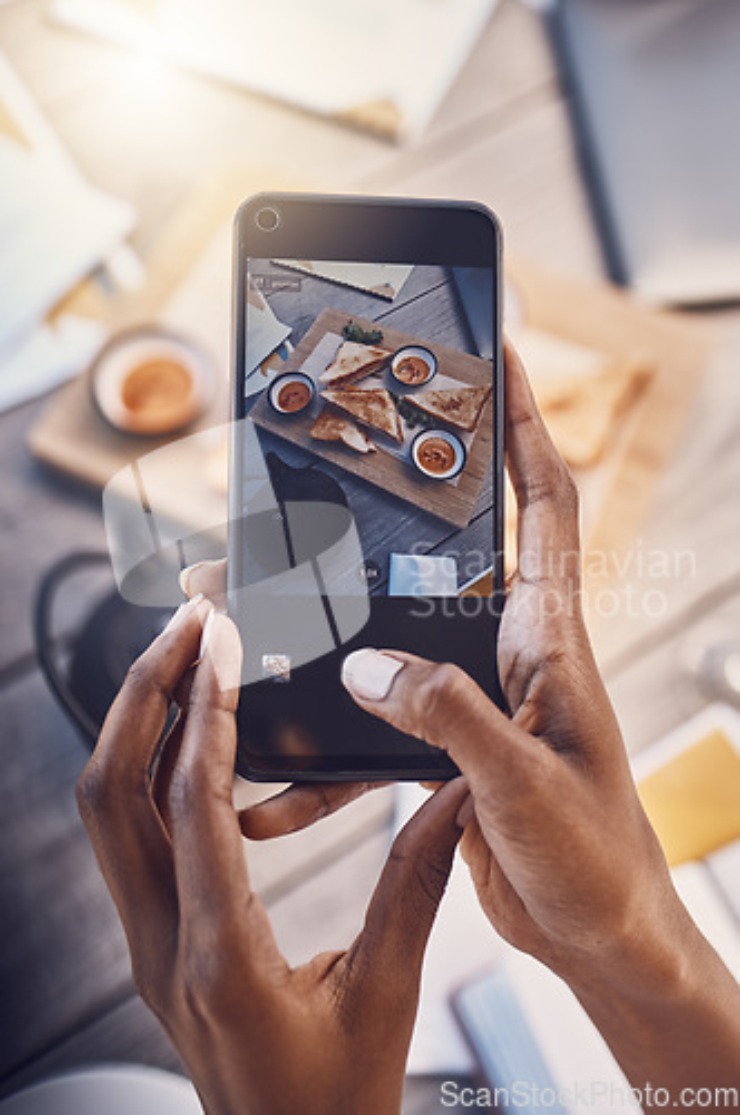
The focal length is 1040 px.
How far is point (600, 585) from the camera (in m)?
0.475
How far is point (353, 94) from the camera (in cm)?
53.5
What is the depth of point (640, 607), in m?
0.486
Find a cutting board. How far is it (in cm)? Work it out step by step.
Position in the image: (538, 302)
Endpoints: (63, 389), (692, 395)
Apparent size = sqrt((692 - 63)^2 + (395 - 389)^2) = 629 px
Physical size ≈ 29.8 cm
Depth = focal length * physical size / apparent size = 1040 * 29.8 / 629 = 49.3 cm
